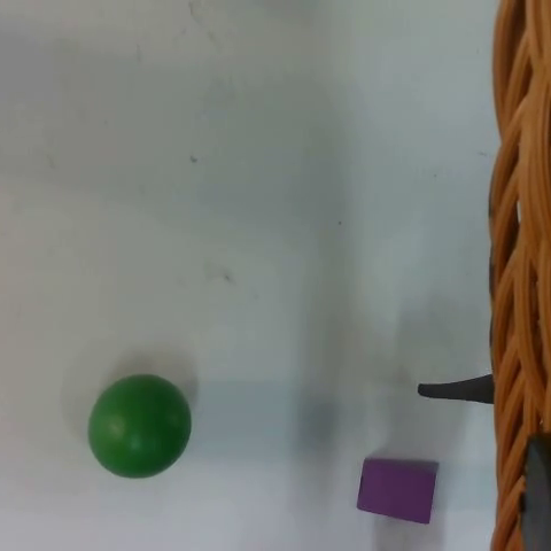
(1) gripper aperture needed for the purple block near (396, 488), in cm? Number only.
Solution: 3.2
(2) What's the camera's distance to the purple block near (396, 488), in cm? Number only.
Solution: 40.8
